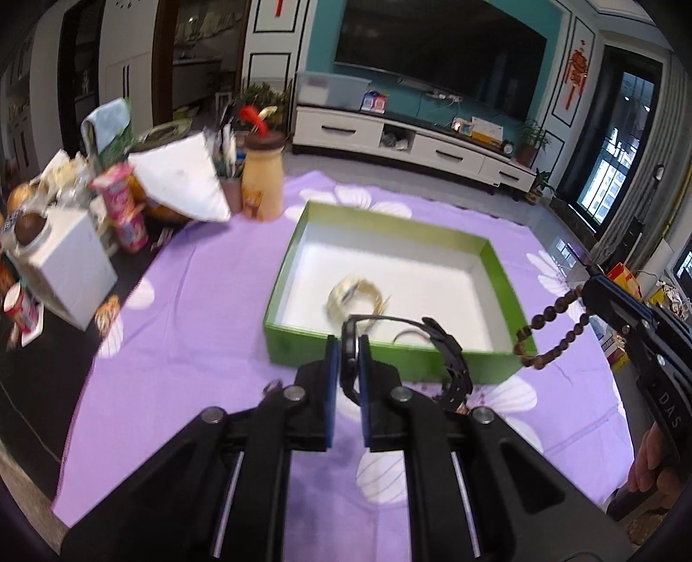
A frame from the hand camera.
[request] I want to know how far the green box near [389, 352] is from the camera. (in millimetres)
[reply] 214 mm.
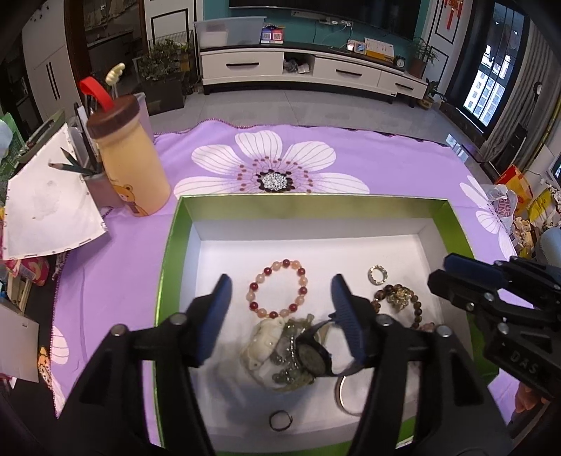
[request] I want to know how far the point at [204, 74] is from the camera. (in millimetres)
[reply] 1235 mm.
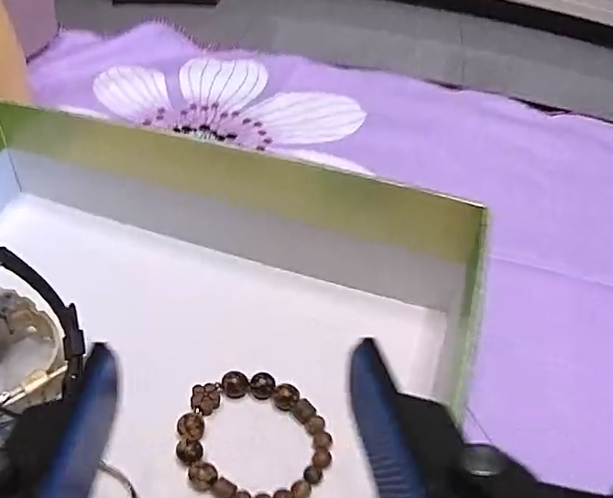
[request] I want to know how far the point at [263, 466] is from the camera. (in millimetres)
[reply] 221 mm.
